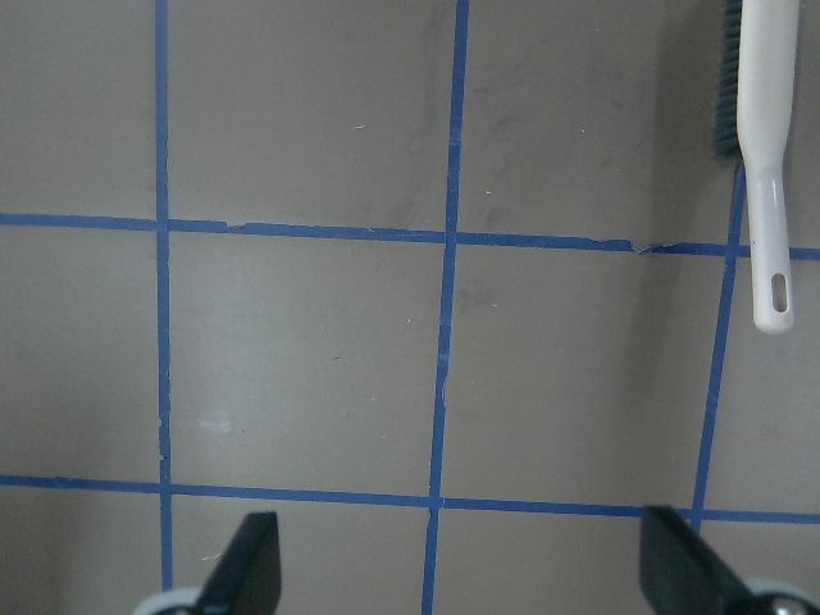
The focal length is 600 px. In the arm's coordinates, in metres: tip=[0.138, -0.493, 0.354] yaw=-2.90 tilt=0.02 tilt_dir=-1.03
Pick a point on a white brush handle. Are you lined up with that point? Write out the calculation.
White brush handle: pixel (770, 19)
Going straight down, the gripper lands at: (432, 340)
Error right in the picture ≈ 0.242 m
Error up in the picture ≈ 0.236 m
Picture right, in the arm's axes = (cos(yaw), sin(yaw)) = (cos(-2.90), sin(-2.90)) = (-0.971, -0.239)
Picture up, in the arm's axes = (-sin(yaw), cos(yaw)) = (0.239, -0.971)
Move = error right * picture right + error up * picture up = 0.242 * (-0.971, -0.239) + 0.236 * (0.239, -0.971) = (-0.179, -0.287) m
Target = tip + move = (0.138, -0.493) + (-0.179, -0.287) = (-0.041, -0.780) m
Distance to move = sqrt((-0.179)^2 + (-0.287)^2) = 0.338 m
Lined up (within 0.02 m)? 0.338 >= 0.02, so no
